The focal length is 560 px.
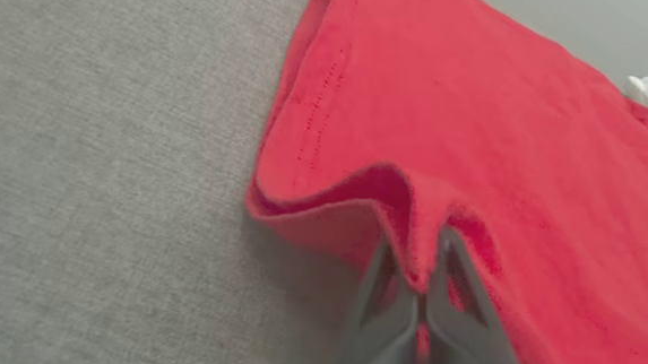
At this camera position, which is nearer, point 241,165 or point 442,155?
point 241,165

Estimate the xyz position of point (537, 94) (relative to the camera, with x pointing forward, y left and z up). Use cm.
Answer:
(28.8, -11.4, 4.7)

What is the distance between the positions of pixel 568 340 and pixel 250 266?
0.370 ft

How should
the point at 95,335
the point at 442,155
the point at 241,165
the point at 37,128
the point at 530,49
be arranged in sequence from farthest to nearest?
the point at 530,49 → the point at 442,155 → the point at 241,165 → the point at 37,128 → the point at 95,335

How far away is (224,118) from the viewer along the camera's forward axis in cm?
18.8

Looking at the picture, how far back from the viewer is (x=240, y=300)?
0.516 feet

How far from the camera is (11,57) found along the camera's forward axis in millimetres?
167

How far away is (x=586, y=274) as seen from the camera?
20.9cm

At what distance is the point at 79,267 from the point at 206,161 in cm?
4.6

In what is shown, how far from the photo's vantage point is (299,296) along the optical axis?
165 millimetres

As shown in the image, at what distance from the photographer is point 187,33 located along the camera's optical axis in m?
0.201

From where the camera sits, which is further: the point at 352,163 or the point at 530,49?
the point at 530,49

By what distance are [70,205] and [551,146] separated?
0.206 meters

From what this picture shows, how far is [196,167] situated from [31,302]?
54 millimetres

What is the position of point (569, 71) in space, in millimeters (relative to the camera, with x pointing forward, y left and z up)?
(331, -153, 69)

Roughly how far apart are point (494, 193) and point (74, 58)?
15.1cm

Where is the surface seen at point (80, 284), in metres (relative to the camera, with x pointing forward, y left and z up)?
(0.144, 0.056, -0.024)

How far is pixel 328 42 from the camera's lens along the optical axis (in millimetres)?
224

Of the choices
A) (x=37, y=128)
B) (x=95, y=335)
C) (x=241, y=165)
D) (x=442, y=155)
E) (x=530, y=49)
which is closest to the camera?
(x=95, y=335)

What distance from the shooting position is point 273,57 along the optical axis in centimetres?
21.4

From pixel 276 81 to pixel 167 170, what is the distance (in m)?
0.057

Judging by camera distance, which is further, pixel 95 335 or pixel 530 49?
pixel 530 49

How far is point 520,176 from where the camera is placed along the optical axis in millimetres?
230
